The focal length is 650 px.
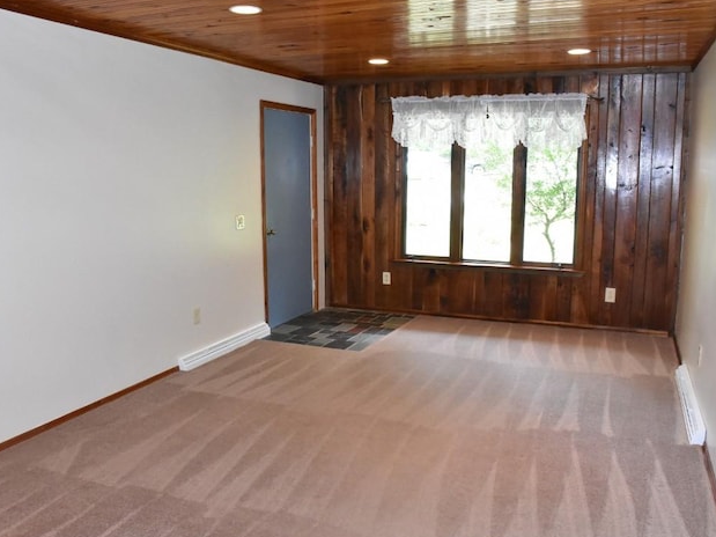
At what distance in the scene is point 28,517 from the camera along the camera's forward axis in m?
2.59

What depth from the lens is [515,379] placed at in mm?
4281

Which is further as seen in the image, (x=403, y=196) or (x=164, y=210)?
(x=403, y=196)

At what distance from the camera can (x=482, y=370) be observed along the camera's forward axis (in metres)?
4.44

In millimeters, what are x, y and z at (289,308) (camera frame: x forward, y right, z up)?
(5792, -606, -354)

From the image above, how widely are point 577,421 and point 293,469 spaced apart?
1.60m

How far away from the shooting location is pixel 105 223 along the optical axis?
3.71 metres

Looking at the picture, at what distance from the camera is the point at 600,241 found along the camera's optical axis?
5.38m

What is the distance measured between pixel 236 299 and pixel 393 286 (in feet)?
5.61

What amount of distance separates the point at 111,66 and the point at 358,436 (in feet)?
8.10

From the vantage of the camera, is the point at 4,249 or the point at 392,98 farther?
the point at 392,98

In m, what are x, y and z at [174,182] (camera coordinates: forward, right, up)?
(4.24, -1.20, 0.56)

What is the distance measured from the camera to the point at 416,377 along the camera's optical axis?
169 inches

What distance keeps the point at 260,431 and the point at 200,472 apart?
1.67 feet

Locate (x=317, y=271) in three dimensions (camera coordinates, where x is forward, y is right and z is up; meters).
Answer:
(6.18, -0.38, -0.03)

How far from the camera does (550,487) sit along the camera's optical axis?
2.83 meters

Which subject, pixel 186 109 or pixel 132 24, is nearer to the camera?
pixel 132 24

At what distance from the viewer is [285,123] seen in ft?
18.0

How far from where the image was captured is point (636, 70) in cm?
502

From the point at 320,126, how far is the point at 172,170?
213cm

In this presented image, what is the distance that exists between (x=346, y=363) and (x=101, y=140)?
84.6 inches

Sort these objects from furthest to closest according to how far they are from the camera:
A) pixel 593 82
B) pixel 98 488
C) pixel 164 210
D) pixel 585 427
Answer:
pixel 593 82 > pixel 164 210 > pixel 585 427 > pixel 98 488

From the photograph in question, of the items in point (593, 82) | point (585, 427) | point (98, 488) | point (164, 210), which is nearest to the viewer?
point (98, 488)
